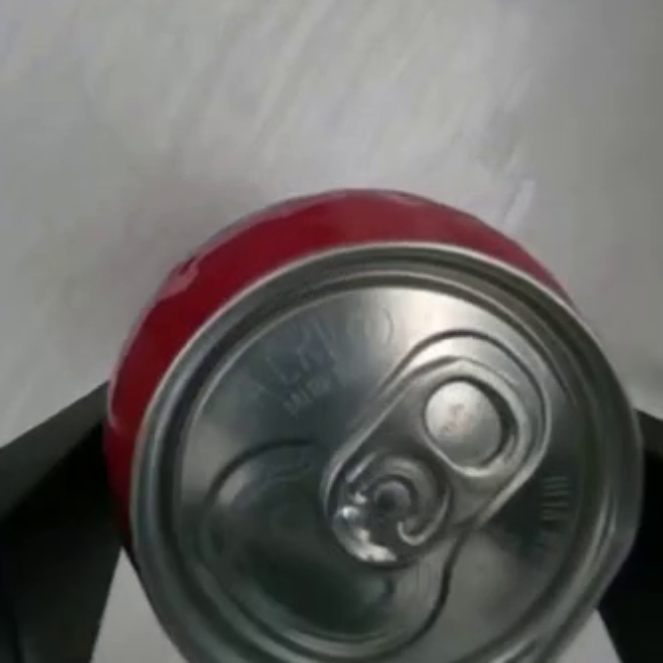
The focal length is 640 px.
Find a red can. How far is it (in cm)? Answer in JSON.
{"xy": [372, 435], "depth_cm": 6.9}
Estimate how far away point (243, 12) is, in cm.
17.3
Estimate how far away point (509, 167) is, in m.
0.185
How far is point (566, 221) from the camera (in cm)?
18.9
